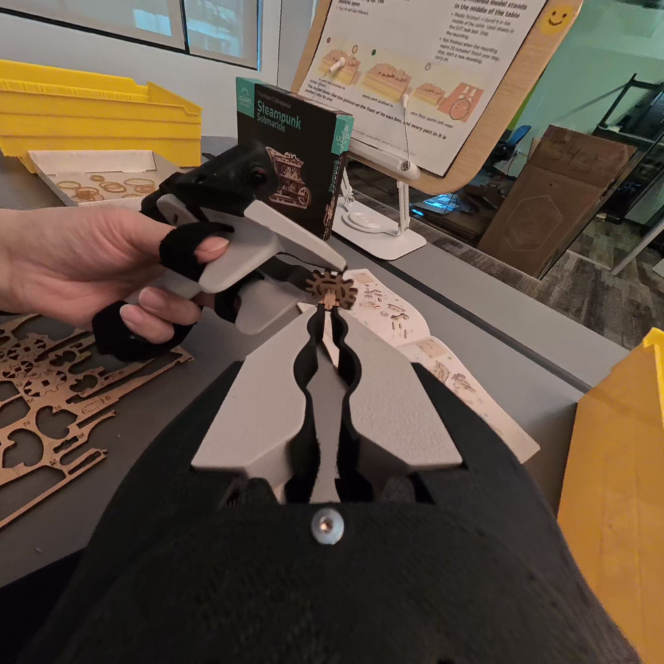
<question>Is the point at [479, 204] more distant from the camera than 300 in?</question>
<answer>no</answer>
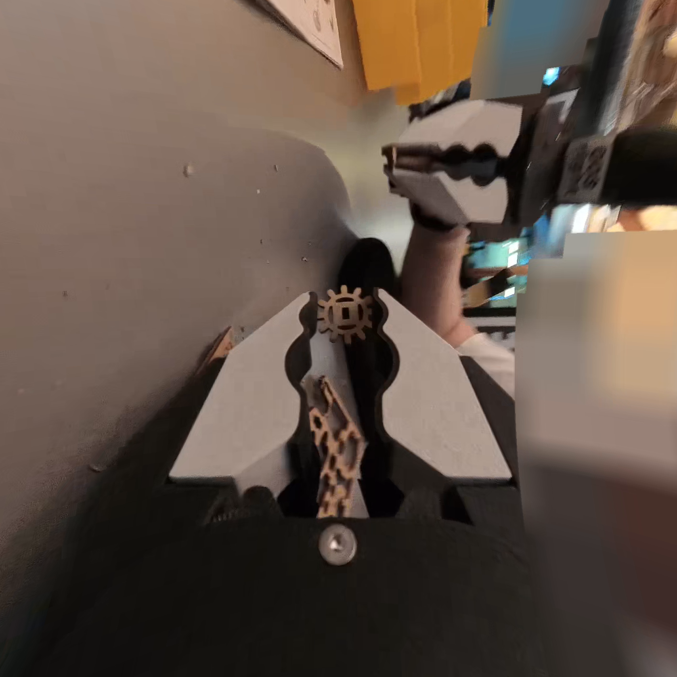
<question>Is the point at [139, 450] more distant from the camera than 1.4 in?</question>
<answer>yes</answer>
